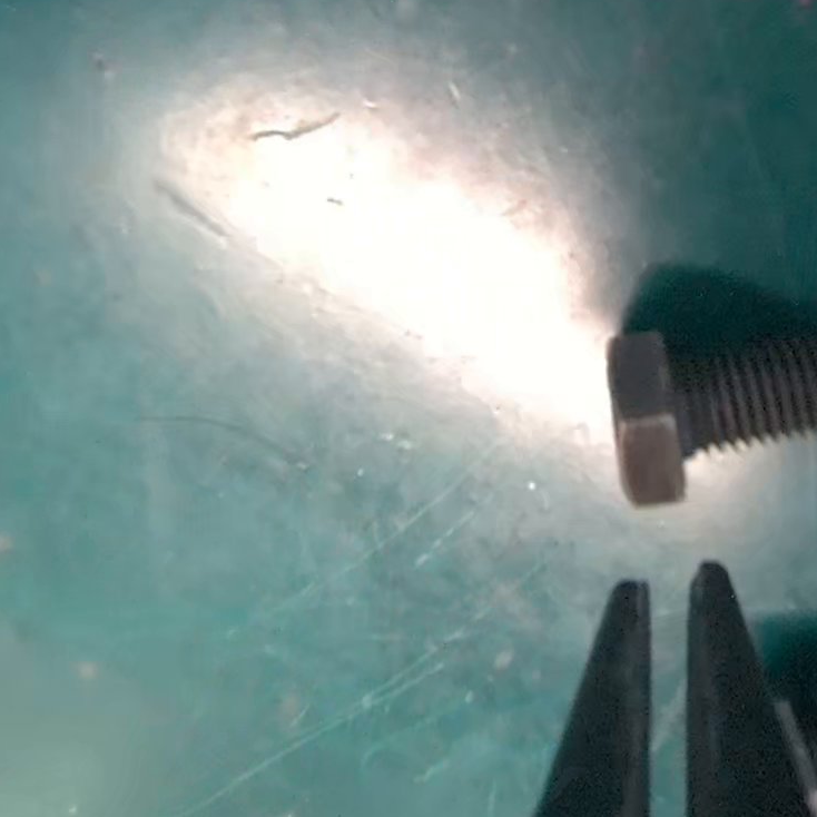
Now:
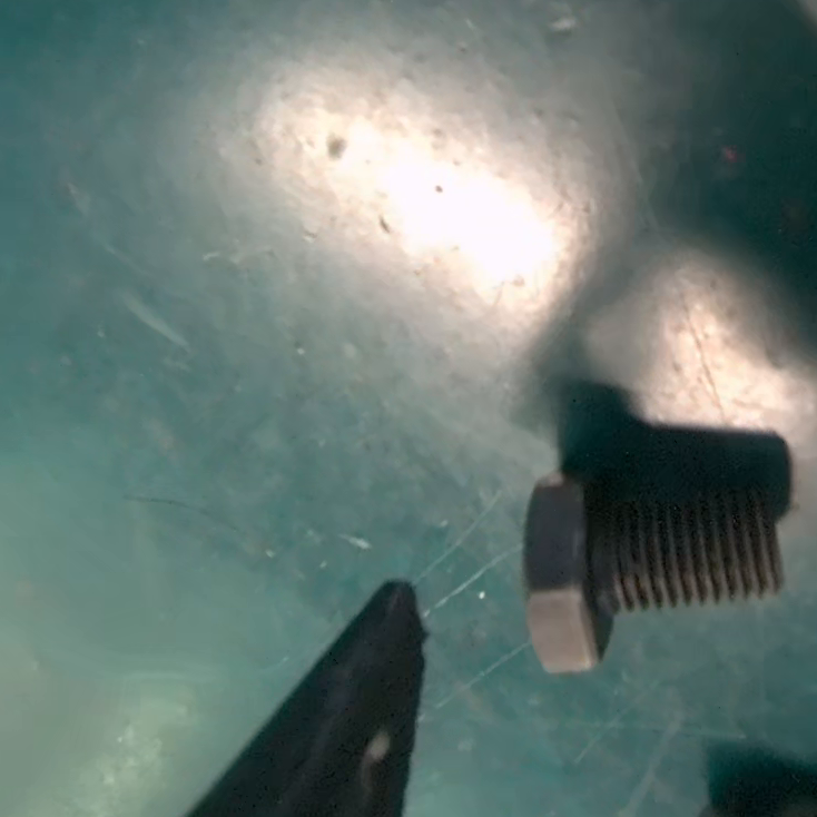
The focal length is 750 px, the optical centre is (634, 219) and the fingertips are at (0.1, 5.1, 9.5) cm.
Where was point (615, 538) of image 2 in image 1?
[687, 387]
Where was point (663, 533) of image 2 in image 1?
[742, 370]
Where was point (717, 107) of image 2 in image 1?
out of view
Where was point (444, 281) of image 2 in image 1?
[513, 145]
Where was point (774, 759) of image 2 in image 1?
out of view
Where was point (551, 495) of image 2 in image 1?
[631, 343]
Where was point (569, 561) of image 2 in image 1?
[659, 394]
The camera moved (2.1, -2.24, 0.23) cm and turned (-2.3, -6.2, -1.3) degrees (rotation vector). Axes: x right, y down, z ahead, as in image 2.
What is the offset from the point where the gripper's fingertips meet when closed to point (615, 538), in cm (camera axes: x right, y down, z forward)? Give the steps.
In image 1: (687, 387)
Lens distortion: small
Corrected for the turn = (687, 387) rotated by (2.3, 6.2, 1.3) degrees = (765, 360)
Parallax in y = 360 - 538 = -178 px
Pixels from centre = 360 - 219 = 141 px
Depth = (focal length × move down - pixels from centre × move ahead) / parallax = (750 × (-2.24) - 141 × 0.23) / (-178) = (-1680 - 32.43) / (-178) = -1712.43 / (-178) = 9.6 cm
Right of the camera ≈ -0.2 cm
Down from the camera ≈ 3.8 cm
From the fingertips = (right, down, depth) - fingertips = (-0.2, 3.8, 9.6) - (0.1, 5.1, 9.5) = (-0.3, -1.3, 0.1) cm
Between the fingers? maybe
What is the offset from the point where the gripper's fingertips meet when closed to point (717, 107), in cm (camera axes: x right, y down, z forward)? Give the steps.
In image 1: out of view, so can't triangulate
Depth by eye ≈ 8.8 cm
Right of the camera = (x - centre x) × depth / focal length = (717 - 634) × 8.8 / 750 = 1.0 cm
Down from the camera = (y - centre y) × depth / focal length = (107 - 219) × 8.8 / 750 = -1.3 cm
From the fingertips = (right, down, depth) - fingertips = (1.0, -1.3, 8.8) - (0.1, 5.1, 9.5) = (0.9, -6.4, -0.7) cm
Between the fingers? no
